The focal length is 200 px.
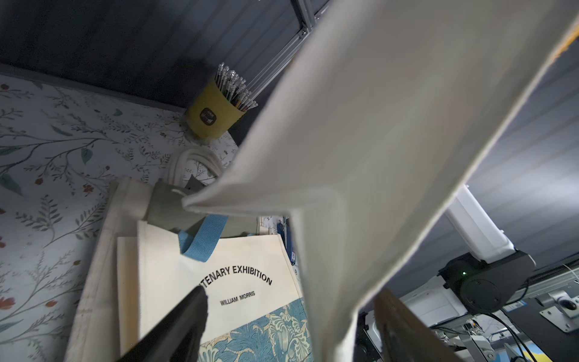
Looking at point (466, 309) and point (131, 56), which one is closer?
point (466, 309)

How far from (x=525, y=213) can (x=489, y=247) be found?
0.41 metres

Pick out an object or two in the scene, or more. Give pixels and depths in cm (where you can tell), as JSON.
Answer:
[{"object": "bag", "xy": [375, 125]}, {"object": "yellow pencil cup", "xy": [216, 115], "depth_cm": 52.3}]

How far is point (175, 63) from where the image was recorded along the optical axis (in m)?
0.50

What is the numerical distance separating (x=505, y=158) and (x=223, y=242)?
2.651 feet

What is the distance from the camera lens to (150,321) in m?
0.21

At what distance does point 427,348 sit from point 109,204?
367 millimetres

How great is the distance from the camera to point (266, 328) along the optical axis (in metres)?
0.36

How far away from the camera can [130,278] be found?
24.8 cm

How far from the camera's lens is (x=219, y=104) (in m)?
0.51

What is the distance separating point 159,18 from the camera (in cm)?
39.6

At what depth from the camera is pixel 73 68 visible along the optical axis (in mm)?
374

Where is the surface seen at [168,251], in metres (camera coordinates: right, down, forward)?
(-0.165, 0.090, 0.278)

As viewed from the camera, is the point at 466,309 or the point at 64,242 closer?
the point at 64,242

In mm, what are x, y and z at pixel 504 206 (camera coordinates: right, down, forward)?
(649, 72, 611)

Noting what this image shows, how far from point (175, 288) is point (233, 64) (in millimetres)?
590

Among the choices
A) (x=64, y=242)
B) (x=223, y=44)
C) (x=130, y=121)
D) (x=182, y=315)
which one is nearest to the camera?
(x=182, y=315)

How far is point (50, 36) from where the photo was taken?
0.32 metres
